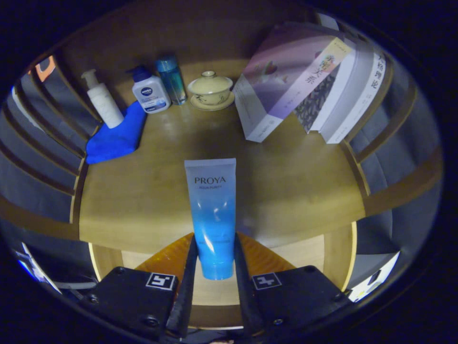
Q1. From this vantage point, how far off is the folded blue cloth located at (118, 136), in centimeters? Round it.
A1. Maybe 25 cm.

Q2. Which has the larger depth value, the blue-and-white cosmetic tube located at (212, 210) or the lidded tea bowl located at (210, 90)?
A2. The lidded tea bowl lies farther out.

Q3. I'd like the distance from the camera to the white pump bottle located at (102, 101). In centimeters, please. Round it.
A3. Estimated at 21 cm.

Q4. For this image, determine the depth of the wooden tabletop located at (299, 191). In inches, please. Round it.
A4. 8 in.

